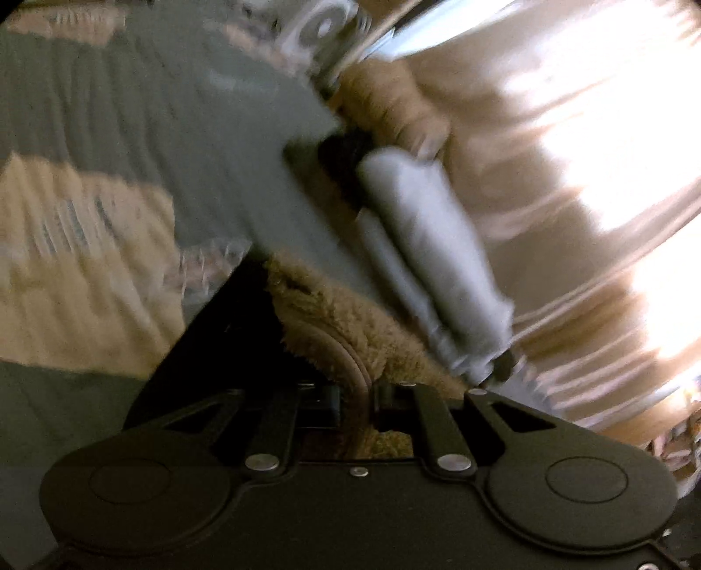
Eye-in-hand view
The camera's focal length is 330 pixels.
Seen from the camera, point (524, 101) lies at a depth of 1021 millimetres.
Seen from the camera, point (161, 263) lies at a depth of 212 millimetres.
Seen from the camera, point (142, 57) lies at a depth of 310 millimetres.
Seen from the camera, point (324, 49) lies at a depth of 1144 millimetres.
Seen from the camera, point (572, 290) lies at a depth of 1151 millimetres.
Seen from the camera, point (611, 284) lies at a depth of 1065 millimetres.
